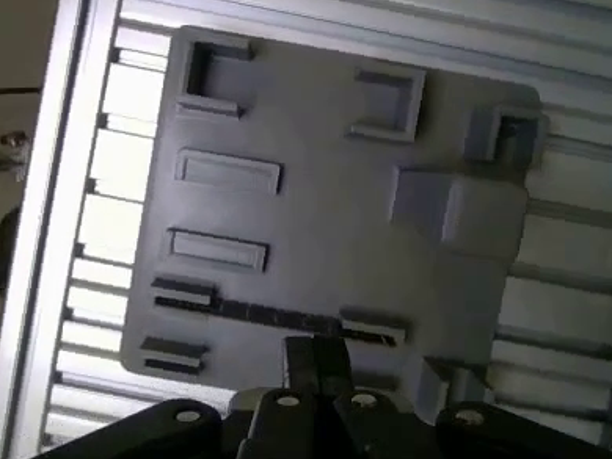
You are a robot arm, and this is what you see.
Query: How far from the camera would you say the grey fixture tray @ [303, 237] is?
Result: The distance from the camera to the grey fixture tray @ [303, 237] is 0.365 m.
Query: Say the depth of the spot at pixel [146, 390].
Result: In camera coordinates, the spot at pixel [146, 390] has a depth of 0.377 m.
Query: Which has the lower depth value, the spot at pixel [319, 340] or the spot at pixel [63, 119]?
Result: Between the spot at pixel [319, 340] and the spot at pixel [63, 119], the one more in the foreground is the spot at pixel [319, 340].
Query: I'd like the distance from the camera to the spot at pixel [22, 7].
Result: The spot at pixel [22, 7] appears at a camera distance of 1.103 m.
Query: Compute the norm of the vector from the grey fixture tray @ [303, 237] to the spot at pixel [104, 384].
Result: The real-world distance between the grey fixture tray @ [303, 237] and the spot at pixel [104, 384] is approximately 0.152 m.
